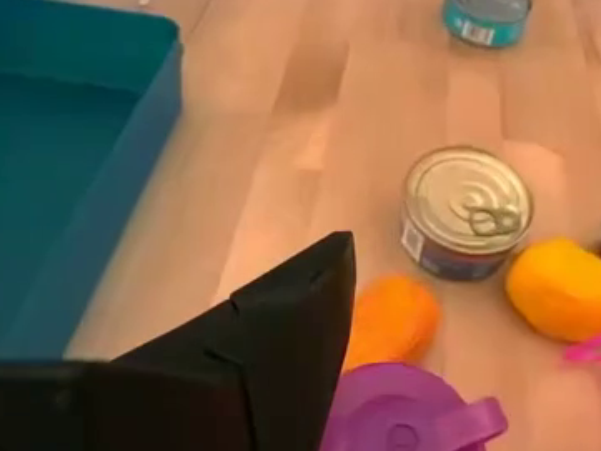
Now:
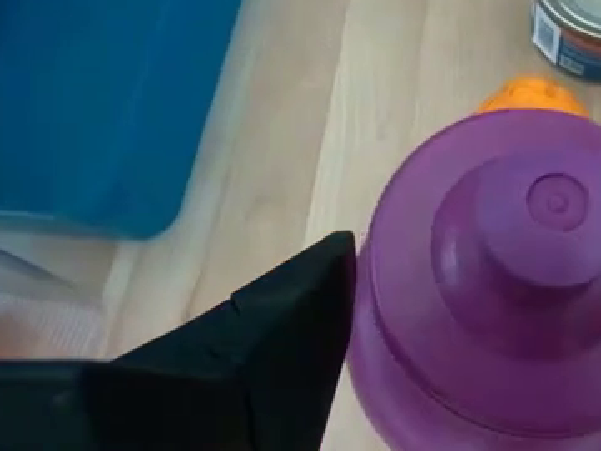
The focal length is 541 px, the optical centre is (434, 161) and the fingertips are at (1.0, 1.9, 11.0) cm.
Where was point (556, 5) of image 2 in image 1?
[421, 219]
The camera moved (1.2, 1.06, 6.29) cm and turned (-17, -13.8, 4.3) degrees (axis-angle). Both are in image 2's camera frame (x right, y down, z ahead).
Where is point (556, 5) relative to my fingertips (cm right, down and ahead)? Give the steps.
Match in image 1: (421, 219)
Lens distortion: small
Corrected for the turn = (421, 219) rotated by (17, 13.8, -4.3) degrees = (553, 52)
Shift in y = 52 - 5 = 47 px
Pixels from centre = 52 - 161 = -109 px
Depth = (focal length * move down - pixels from centre * move ahead) / shift = (541 * 1.06 - (-109) * 6.29) / 47 = (573.46 - (-685.61)) / 47 = 1259.07 / 47 = 26.8 cm
Right of the camera = (x - centre x) * depth / focal length = (556 - 434) * 26.8 / 541 = 6.0 cm
Down from the camera = (y - centre y) * depth / focal length = (5 - 161) * 26.8 / 541 = -7.7 cm
Offset = (right, down, depth) - fingertips = (6.0, -7.7, 26.8) - (1.0, 1.9, 11.0) = (5.0, -9.6, 15.8) cm
Would closing now pinch that exact spot? no
